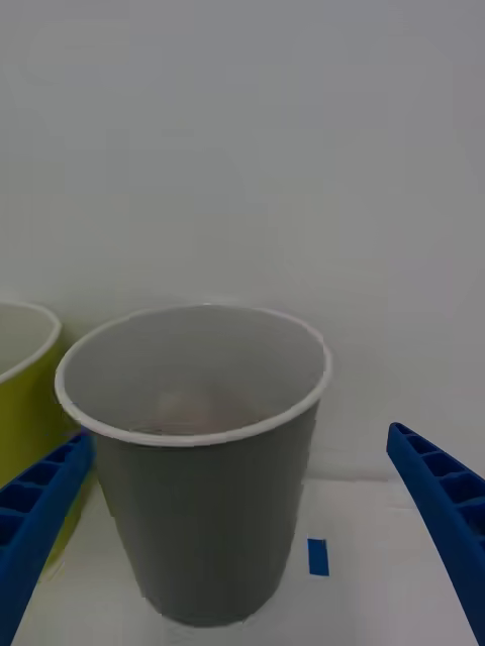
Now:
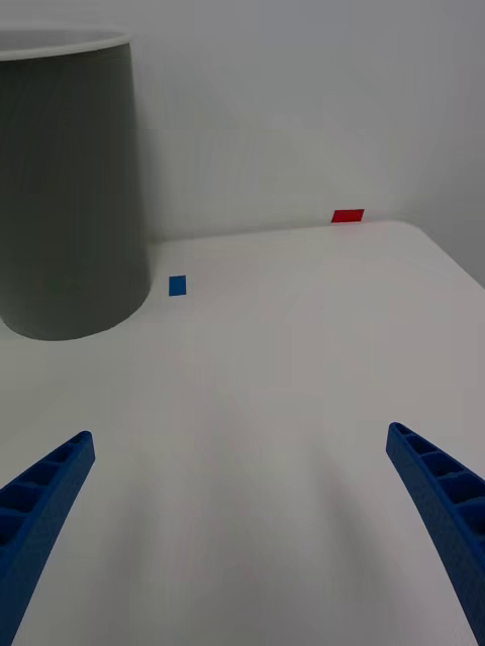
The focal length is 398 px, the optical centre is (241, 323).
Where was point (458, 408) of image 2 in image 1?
out of view
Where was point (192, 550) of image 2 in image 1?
out of view
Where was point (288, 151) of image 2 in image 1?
[450, 417]
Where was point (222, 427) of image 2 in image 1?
out of view
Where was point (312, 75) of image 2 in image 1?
out of view
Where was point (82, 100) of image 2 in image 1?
[287, 453]
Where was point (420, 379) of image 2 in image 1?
out of view
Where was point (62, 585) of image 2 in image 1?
out of view
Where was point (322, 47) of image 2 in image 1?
out of view
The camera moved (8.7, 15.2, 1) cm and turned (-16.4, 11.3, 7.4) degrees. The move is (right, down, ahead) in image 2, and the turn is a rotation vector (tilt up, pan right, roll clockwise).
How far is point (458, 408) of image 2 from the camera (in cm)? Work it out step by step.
Match in image 1: out of view, so can't triangulate
Estimated depth ≈ 31.1 cm
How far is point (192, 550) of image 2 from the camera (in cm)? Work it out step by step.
Match in image 1: out of view, so can't triangulate
Estimated depth ≈ 23.5 cm
